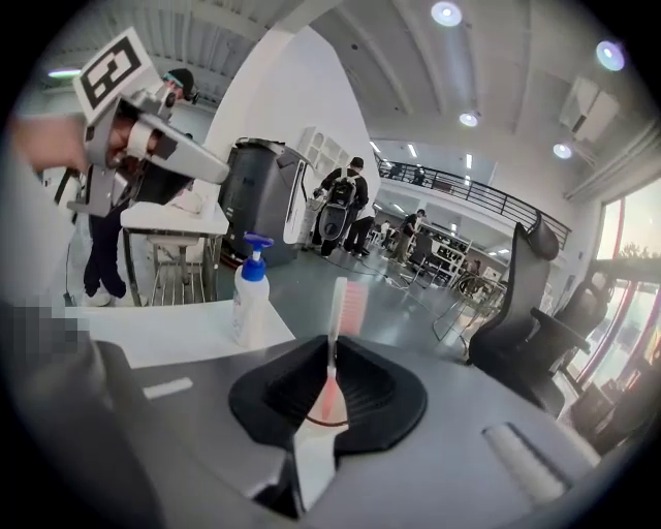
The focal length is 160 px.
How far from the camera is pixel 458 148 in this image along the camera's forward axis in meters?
3.99

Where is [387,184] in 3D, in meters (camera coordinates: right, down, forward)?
(2.144, -3.011, 5.645)

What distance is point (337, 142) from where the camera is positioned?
2562 mm

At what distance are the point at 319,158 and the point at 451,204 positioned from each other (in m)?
4.62

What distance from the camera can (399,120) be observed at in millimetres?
4774

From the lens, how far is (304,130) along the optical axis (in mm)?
2039

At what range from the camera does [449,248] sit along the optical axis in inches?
174.43

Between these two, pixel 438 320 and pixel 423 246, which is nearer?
pixel 438 320

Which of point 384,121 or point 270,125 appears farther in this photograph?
point 384,121

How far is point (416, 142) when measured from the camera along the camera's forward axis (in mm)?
4806

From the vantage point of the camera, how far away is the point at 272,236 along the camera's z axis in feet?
4.17

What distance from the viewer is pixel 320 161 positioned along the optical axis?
243.2 cm

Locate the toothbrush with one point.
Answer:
(334, 336)

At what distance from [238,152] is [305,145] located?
58.35 inches

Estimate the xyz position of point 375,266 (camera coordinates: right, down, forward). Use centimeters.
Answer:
(84.8, 11.5, 309.9)

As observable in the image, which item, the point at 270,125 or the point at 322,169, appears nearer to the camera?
the point at 270,125

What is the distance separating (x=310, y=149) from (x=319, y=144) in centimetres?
21.4

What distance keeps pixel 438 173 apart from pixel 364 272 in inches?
220.77
